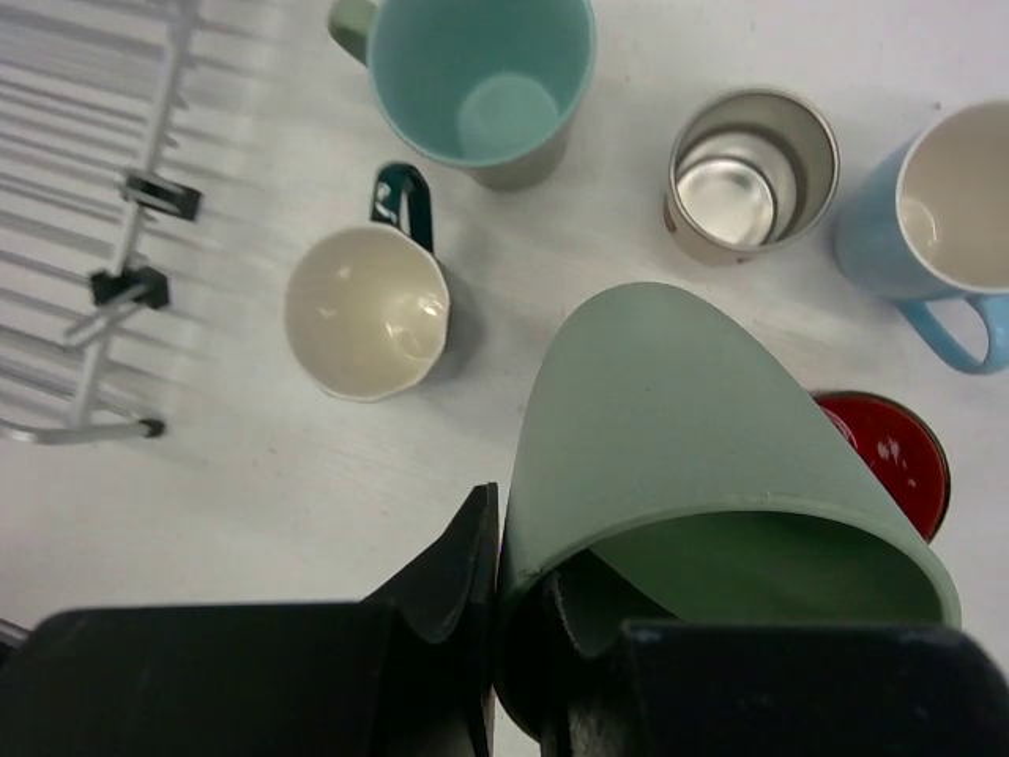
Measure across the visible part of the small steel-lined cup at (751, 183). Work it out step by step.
Real size ≈ 8.0 cm
Endpoints: (751, 90), (751, 257)
Apparent size = 257 - 90 = 167 px
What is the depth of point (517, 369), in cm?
39.3
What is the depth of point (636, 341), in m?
0.14
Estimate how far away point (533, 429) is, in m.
0.13
